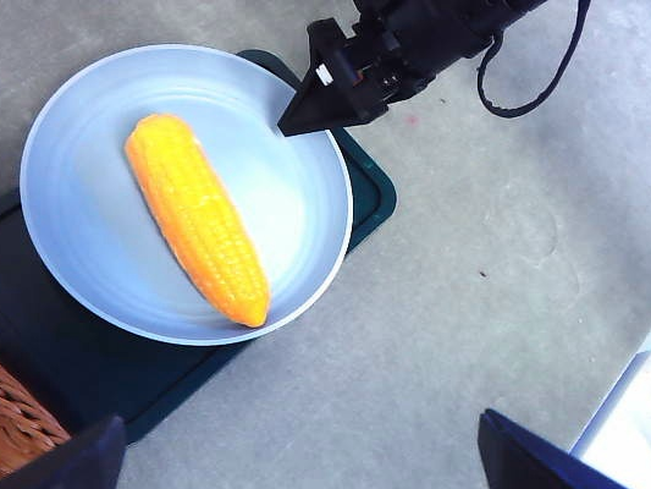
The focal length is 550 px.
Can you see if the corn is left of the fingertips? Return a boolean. true
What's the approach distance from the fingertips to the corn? 21.6 cm
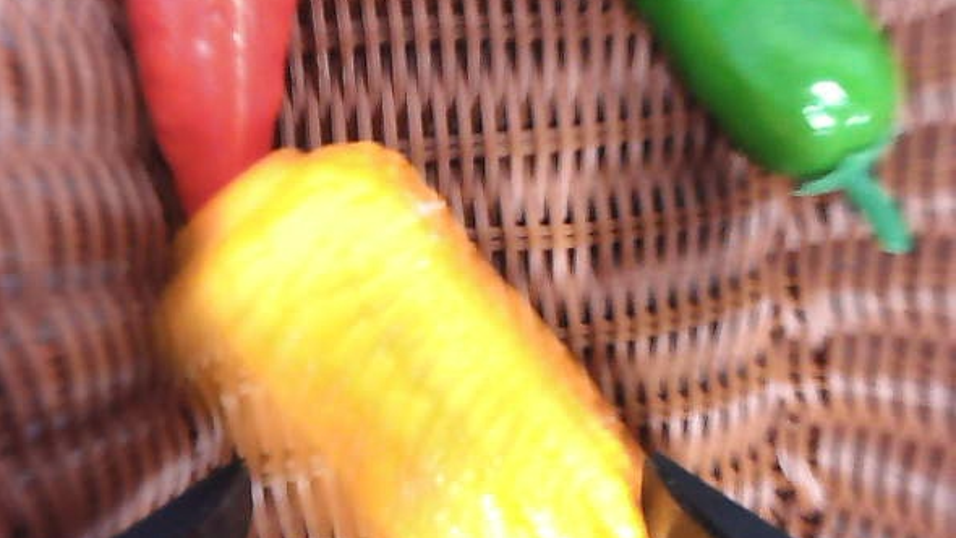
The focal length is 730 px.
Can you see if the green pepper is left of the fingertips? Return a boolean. false
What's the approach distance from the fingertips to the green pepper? 4.6 cm
